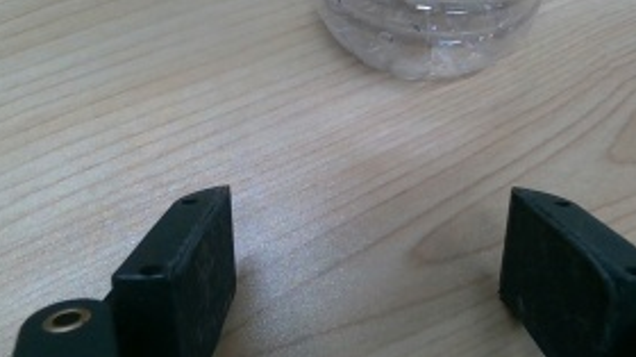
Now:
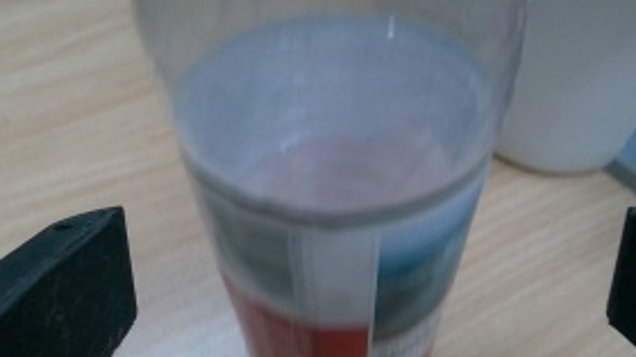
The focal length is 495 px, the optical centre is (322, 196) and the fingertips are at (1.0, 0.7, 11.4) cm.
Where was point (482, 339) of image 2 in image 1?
[600, 7]
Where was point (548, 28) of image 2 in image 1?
out of view
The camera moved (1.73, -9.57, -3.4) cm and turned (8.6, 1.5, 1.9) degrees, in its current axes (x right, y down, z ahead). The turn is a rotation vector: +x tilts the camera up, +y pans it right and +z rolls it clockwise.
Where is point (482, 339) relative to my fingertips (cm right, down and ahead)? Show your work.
Match in image 1: (600, 7)
Lens distortion: small
Without the rotation = (600, 7) rotated by (-8.6, -1.5, -1.9) degrees = (566, 82)
Parallax in y = 82 - 339 = -257 px
Pixels from centre = 82 - 196 = -114 px
Depth = (focal length · move down - pixels from centre · move ahead) / parallax = (495 · (-9.57) - (-114) · (-3.4)) / (-257) = (-4737.15 - 387.6) / (-257) = -5124.75 / (-257) = 19.9 cm
Right of the camera = (x - centre x) · depth / focal length = (482 - 322) · 19.9 / 495 = 6.4 cm
Down from the camera = (y - centre y) · depth / focal length = (339 - 196) · 19.9 / 495 = 5.7 cm
Offset = (right, down, depth) - fingertips = (6.4, 5.7, 19.9) - (1.0, 0.7, 11.4) = (5.4, 5.0, 8.5) cm
If I closed now, would that point be between the fingertips? no
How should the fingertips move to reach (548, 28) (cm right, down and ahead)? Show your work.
Match in image 1: out of view, so can't triangulate
Estimated depth ≈ 19.8 cm
Right of the camera = (x - centre x) · depth / focal length = (548 - 322) · 19.8 / 495 = 9.0 cm
Down from the camera = (y - centre y) · depth / focal length = (28 - 196) · 19.8 / 495 = -6.7 cm
Offset = (right, down, depth) - fingertips = (9.0, -6.7, 19.8) - (1.0, 0.7, 11.4) = (8.0, -7.4, 8.4) cm
If I closed now, would that point be between the fingertips? no
